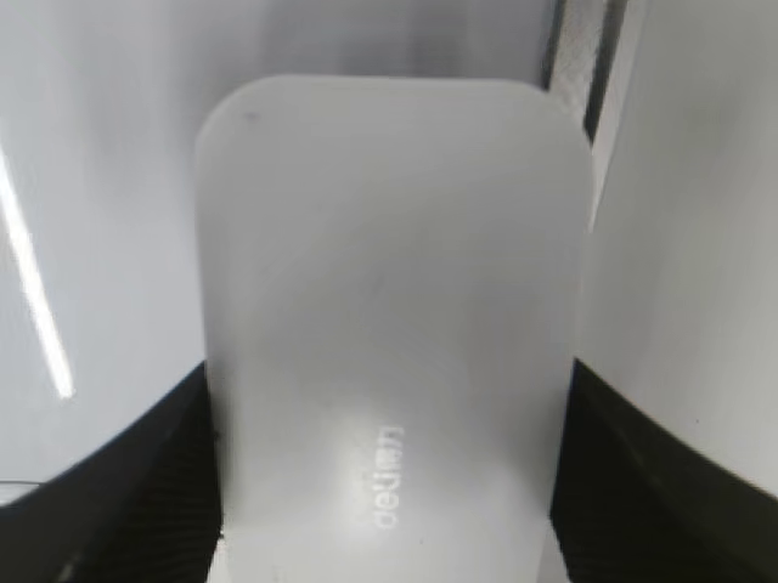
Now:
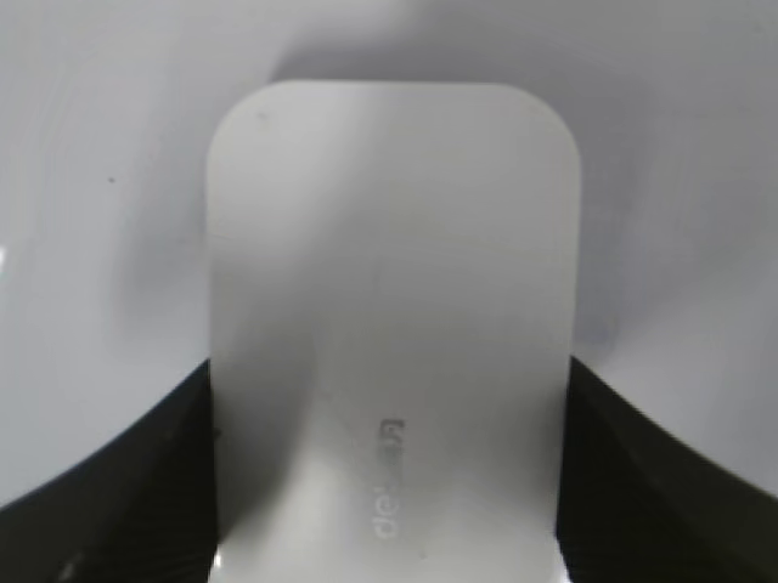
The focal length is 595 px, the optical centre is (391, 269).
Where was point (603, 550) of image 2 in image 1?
on the gripper
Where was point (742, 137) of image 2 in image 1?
out of view
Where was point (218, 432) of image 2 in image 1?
on the gripper
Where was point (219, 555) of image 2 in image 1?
moved
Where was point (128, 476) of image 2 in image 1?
on the gripper
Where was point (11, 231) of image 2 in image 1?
out of view
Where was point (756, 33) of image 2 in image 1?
out of view
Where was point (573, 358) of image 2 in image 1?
on the gripper
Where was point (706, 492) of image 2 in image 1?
on the gripper
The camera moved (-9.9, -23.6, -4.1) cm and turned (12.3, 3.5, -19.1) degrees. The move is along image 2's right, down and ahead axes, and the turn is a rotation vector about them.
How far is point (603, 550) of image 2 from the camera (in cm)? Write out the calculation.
In image 1: it moves with the camera, so can't triangulate
Depth ≈ 8.7 cm
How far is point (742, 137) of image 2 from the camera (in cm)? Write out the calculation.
In image 1: out of view, so can't triangulate
Depth ≈ 12.7 cm
